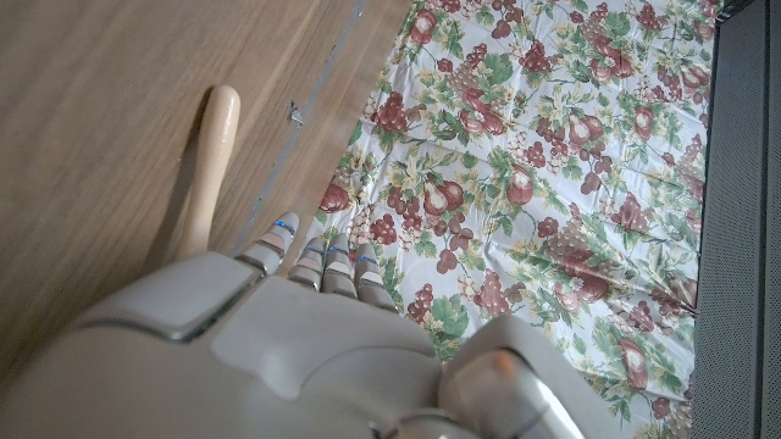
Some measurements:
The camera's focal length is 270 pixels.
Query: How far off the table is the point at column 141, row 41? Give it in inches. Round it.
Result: 0
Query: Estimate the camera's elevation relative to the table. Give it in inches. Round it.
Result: 4
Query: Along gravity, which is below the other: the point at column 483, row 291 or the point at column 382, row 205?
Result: point at column 382, row 205
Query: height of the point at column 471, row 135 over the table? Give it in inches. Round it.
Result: 9
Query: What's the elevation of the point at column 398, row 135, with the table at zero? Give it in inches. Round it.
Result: 3
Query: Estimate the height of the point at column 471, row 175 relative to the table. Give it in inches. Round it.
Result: 10
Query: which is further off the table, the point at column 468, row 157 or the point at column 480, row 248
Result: point at column 480, row 248
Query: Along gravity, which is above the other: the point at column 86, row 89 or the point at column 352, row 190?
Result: point at column 352, row 190
